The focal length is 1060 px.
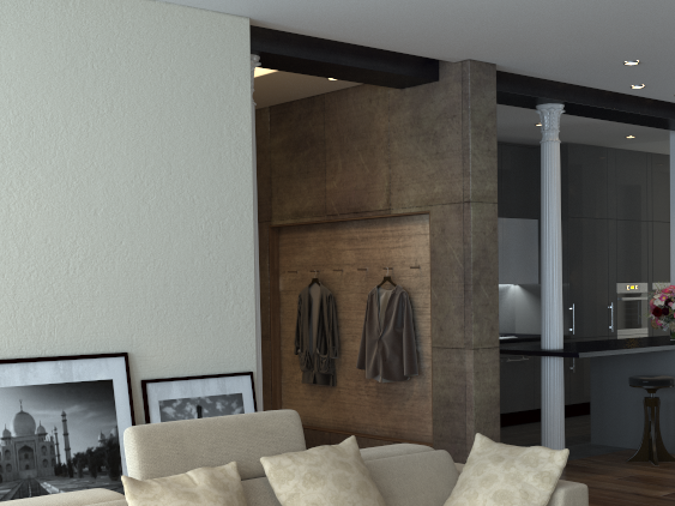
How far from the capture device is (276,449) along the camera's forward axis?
4.34 m

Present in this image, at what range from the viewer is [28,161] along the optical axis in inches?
210

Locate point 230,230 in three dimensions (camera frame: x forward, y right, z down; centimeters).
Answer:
(604, -60, -12)

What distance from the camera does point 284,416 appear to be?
4.43 metres

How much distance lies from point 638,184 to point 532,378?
2854 mm

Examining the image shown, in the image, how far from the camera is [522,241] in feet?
38.0

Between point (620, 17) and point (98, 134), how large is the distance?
9.91 ft

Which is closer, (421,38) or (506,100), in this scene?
(421,38)

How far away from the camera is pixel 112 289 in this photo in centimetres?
558

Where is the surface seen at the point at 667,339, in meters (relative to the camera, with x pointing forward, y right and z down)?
(9.55, 3.01, 0.79)

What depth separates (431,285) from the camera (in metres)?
7.56

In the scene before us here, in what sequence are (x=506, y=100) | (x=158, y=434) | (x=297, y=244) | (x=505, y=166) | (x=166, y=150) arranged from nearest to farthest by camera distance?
(x=158, y=434) → (x=166, y=150) → (x=506, y=100) → (x=297, y=244) → (x=505, y=166)

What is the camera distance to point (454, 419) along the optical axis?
735cm

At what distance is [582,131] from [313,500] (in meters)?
7.38

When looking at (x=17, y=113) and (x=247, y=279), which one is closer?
(x=17, y=113)

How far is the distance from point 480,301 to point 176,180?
245cm

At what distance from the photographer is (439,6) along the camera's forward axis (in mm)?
5947

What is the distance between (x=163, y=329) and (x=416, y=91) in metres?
2.91

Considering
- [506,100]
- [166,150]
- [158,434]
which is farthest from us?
[506,100]

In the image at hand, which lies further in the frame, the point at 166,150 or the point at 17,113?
the point at 166,150

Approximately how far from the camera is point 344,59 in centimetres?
699

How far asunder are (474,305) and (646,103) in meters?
2.98

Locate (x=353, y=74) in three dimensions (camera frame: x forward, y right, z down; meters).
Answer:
(7.30, 0.11, -1.20)
